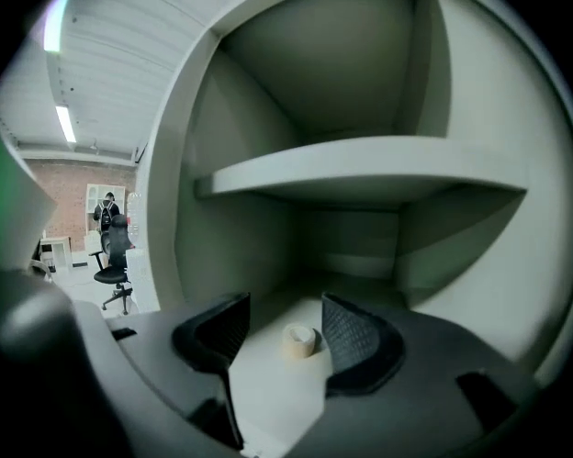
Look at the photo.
Where along the depth axis is point (260, 142), counting from the camera (centimeters)? Number only. -> 23
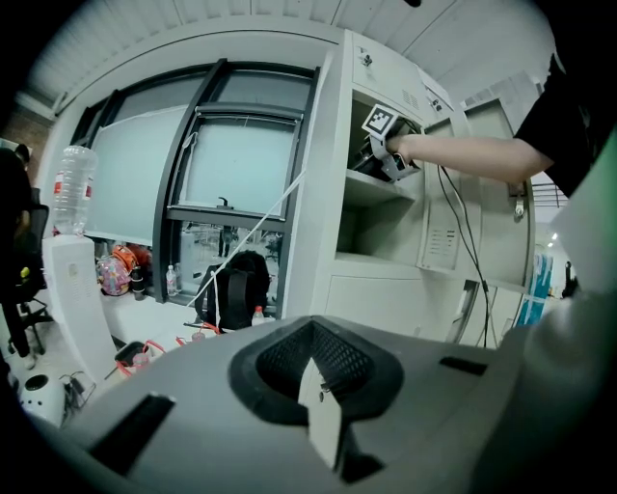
Where along the depth axis is point (388, 177), counting from the camera (centimeters)? Number only. -> 33
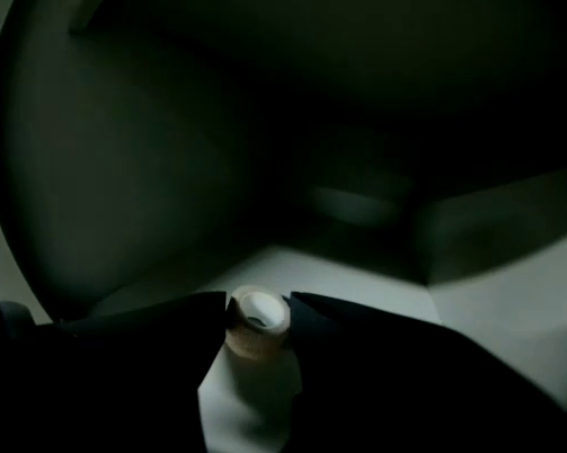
Where along the depth axis is point (360, 212), counting from the camera (centimeters)? Number only. -> 35
